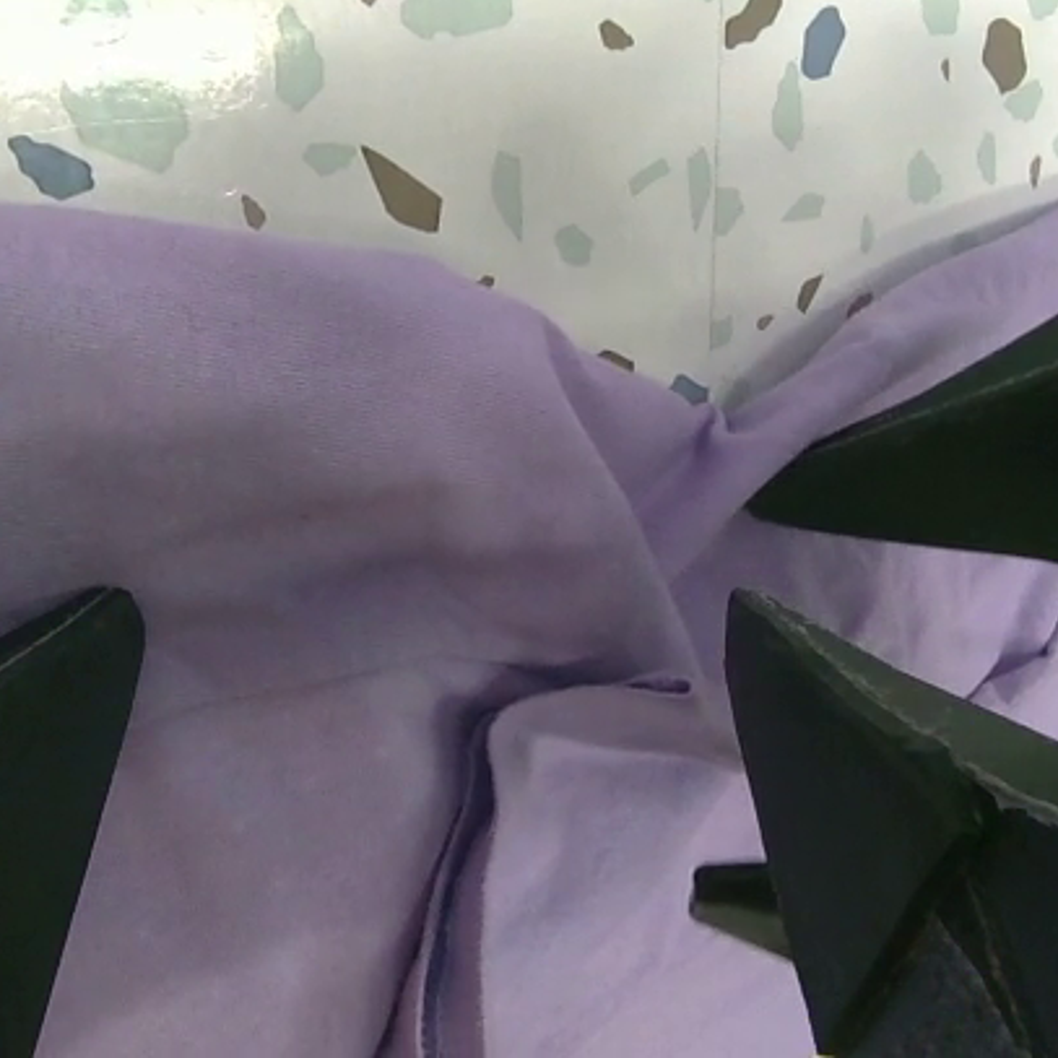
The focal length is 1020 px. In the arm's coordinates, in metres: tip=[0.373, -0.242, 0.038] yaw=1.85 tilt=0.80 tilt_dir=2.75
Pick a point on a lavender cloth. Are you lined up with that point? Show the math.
Lavender cloth: at (427, 549)
Where the gripper would land, going straight down: (356, 563)
Error right in the image ≈ 0.013 m
Error up in the image ≈ 0.001 m
Image right, in the arm's axes = (cos(yaw), sin(yaw)) = (cos(1.85), sin(1.85)) = (-0.276, 0.961)
Image up, in the arm's axes = (-sin(yaw), cos(yaw)) = (-0.961, -0.276)
Move = error right × image right + error up × image up = 0.013 × (-0.276, 0.961) + 0.001 × (-0.961, -0.276) = (-0.005, 0.012) m
New position = tip + move = (0.373, -0.242) + (-0.005, 0.012) = (0.368, -0.230) m
Length of the move = √((-0.005)² + 0.012²) = 0.013 m
Lined up (within 0.02 m)? 0.013 < 0.02, so yes
